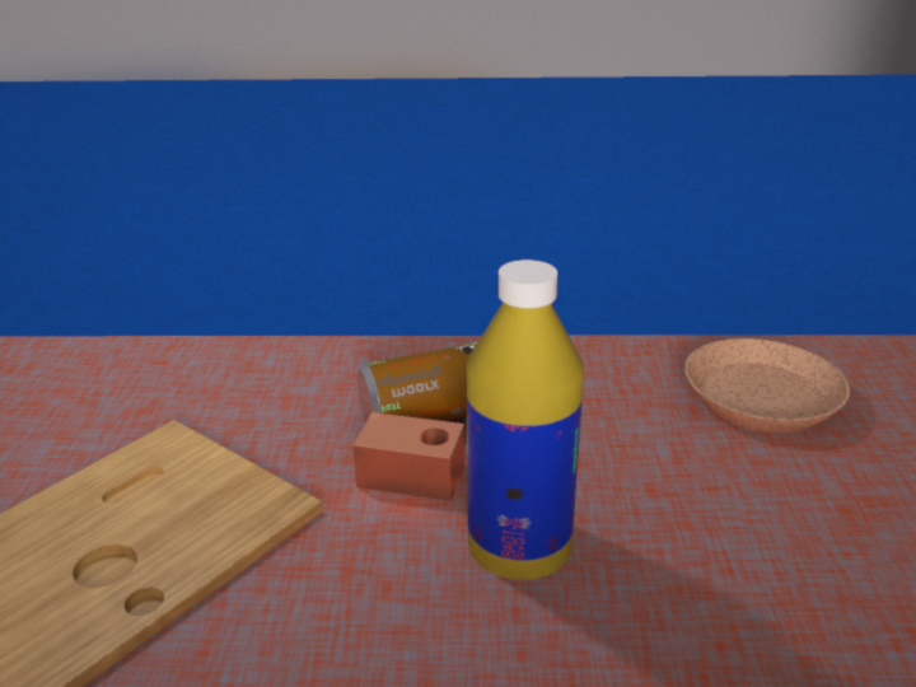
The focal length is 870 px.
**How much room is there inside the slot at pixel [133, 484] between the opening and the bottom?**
approximately 0.4 centimetres

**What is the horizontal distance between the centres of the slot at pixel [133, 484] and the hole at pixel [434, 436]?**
approximately 20.0 centimetres

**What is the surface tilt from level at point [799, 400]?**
approximately 0°

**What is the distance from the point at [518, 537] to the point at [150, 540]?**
approximately 22.4 centimetres

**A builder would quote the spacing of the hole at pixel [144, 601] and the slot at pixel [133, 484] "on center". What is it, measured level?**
approximately 11.1 centimetres

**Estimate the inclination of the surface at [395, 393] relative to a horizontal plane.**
approximately 55°

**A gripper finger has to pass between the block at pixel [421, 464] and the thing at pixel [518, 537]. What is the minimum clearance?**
approximately 2.6 centimetres

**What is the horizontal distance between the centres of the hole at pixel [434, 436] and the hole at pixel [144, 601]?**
approximately 19.8 centimetres

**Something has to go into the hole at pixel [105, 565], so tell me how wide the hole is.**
approximately 3.6 centimetres

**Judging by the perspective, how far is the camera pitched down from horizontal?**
approximately 29°

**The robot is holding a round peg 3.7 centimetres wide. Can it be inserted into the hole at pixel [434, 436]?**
no

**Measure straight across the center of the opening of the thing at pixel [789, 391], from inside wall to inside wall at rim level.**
approximately 11.5 centimetres

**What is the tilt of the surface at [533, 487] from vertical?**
approximately 0°

